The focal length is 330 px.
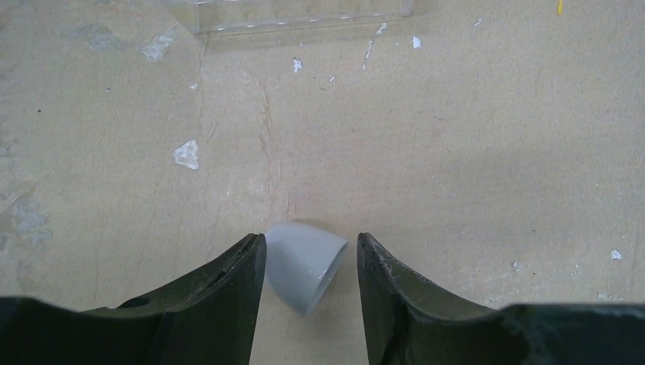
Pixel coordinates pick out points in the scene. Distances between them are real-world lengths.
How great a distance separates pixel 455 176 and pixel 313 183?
0.268ft

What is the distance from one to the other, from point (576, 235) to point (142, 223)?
253mm

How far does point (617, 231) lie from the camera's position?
0.596 feet

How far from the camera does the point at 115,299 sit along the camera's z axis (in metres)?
0.20

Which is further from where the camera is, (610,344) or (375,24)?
(375,24)

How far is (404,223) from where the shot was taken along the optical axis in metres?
0.19

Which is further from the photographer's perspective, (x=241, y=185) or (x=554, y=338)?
(x=241, y=185)

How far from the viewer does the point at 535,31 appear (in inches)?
7.36

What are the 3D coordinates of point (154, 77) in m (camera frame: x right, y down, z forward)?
(-0.106, -0.067, 0.199)

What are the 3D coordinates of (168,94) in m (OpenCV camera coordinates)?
(-0.097, -0.056, 0.199)

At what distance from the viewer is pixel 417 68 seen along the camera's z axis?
19.0 centimetres

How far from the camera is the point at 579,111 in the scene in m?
0.18

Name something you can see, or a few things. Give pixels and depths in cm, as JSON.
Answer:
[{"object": "small grey cone-shaped cap", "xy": [304, 266], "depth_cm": 16.0}]

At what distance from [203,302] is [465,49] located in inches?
7.50

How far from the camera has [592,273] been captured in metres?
0.18

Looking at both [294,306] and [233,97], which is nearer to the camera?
[294,306]

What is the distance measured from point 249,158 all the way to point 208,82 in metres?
0.05

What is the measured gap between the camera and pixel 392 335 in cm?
7.3
